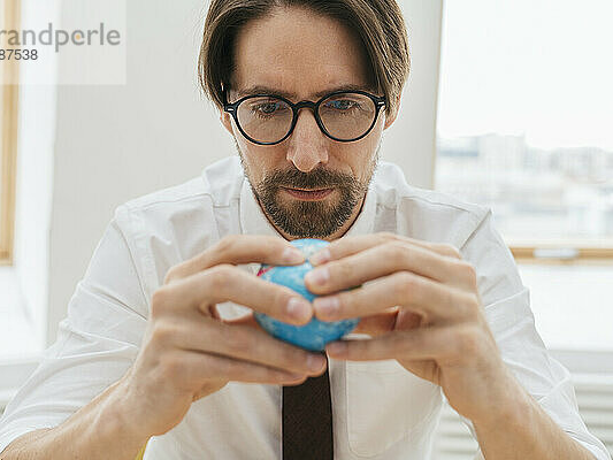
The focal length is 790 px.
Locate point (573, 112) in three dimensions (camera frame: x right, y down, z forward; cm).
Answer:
(110, -48, 325)

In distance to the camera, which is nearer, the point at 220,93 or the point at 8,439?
the point at 8,439

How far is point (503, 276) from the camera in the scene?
1.67 meters

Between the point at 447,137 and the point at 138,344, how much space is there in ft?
6.58

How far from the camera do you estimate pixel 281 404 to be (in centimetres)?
170

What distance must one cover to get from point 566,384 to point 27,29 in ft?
7.01

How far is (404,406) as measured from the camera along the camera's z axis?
1.72 metres

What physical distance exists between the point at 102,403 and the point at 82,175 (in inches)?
55.7

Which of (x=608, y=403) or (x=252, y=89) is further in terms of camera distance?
(x=608, y=403)

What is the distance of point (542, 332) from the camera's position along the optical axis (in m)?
2.84

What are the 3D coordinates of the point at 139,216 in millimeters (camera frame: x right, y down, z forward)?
(-359, -29, 1692)

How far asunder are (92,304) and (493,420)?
0.82 metres

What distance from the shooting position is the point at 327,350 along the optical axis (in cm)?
101

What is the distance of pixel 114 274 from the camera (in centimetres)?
161

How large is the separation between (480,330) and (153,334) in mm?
428

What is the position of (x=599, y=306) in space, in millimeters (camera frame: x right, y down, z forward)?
(1128, 294, 3042)

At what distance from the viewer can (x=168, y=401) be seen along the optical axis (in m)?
1.07

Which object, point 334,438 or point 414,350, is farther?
point 334,438

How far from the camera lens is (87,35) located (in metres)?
2.43

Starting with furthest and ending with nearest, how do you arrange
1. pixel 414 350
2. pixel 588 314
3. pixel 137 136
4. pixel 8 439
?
pixel 588 314, pixel 137 136, pixel 8 439, pixel 414 350

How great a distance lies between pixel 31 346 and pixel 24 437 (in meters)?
1.34

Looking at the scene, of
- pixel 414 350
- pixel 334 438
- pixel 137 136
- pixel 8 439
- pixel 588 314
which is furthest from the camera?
pixel 588 314

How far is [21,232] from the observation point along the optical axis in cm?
289
